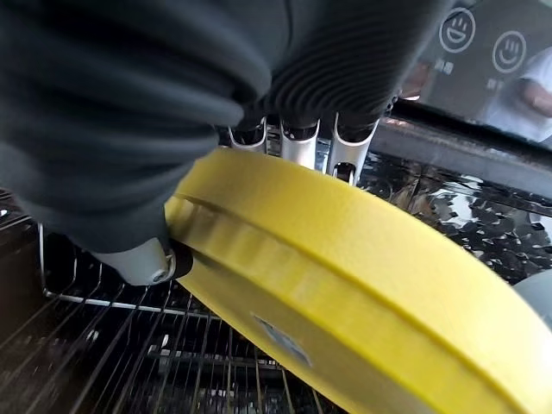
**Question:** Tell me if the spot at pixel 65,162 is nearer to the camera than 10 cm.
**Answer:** Yes

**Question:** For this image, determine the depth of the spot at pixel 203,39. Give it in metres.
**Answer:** About 0.048 m

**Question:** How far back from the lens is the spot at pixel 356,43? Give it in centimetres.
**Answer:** About 6.3 cm

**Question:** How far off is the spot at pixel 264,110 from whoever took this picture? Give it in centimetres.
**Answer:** About 9.1 cm

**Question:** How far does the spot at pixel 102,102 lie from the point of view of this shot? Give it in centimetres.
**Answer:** About 4.6 cm

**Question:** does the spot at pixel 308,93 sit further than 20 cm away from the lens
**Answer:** No

